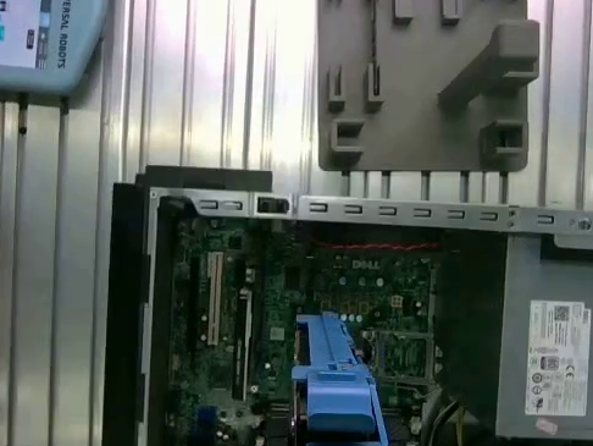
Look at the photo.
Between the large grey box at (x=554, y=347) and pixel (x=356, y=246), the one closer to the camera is the large grey box at (x=554, y=347).
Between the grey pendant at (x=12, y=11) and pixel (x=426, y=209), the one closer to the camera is pixel (x=426, y=209).
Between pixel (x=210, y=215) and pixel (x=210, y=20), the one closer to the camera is pixel (x=210, y=215).
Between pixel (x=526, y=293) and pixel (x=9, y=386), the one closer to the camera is pixel (x=526, y=293).
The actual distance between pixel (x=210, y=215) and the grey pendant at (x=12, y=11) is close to 12.6 inches.
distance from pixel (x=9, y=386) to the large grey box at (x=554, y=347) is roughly 19.2 inches
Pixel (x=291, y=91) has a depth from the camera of 19.3 inches.
